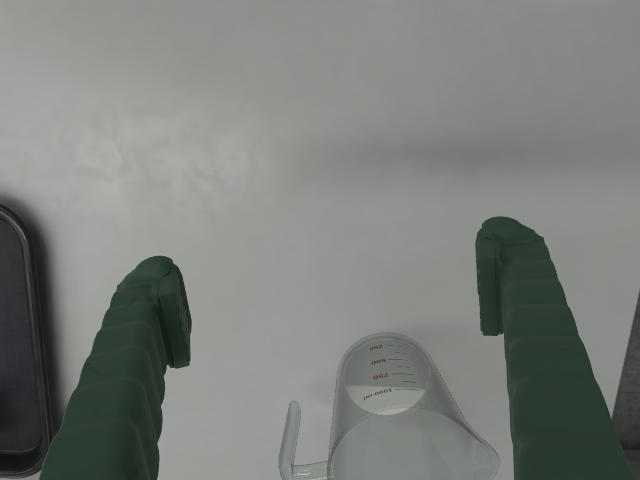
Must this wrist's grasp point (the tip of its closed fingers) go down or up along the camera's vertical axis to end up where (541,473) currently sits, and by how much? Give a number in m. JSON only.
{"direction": "down", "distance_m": 0.021}

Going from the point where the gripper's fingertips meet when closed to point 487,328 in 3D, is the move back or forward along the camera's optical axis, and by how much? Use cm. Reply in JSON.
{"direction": "back", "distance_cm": 3.8}

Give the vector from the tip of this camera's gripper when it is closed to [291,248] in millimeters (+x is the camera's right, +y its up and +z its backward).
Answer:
(-32, 10, -263)

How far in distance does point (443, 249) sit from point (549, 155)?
0.128 m

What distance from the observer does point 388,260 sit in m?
0.497

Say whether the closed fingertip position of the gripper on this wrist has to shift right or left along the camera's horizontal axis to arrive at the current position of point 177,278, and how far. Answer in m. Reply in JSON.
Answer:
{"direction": "left", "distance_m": 0.065}

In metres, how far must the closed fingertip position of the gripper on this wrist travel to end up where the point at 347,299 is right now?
0.280

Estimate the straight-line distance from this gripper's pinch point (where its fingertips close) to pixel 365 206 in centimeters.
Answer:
25.9

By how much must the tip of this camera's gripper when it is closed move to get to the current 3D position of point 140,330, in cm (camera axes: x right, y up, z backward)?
(-6.3, -1.2, 6.6)

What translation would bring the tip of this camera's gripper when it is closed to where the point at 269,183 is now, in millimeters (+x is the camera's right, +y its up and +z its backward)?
(-52, 71, -247)

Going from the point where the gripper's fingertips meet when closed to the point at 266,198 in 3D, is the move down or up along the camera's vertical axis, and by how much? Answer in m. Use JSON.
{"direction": "up", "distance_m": 0.057}

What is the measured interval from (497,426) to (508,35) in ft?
1.276

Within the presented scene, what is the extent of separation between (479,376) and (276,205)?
0.273m

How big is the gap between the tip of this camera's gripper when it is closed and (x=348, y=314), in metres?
0.287

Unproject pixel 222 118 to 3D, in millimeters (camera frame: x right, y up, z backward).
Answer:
(-89, 111, -466)

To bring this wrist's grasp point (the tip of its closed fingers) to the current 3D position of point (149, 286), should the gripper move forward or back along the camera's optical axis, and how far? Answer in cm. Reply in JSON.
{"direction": "back", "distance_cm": 2.3}

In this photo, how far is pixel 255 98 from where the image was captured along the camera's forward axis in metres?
0.460

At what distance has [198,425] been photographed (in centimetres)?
55.0

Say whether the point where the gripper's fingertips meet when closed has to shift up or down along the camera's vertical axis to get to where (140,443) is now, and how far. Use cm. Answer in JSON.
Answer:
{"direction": "down", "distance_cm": 3.0}

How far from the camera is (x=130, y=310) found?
0.185 meters
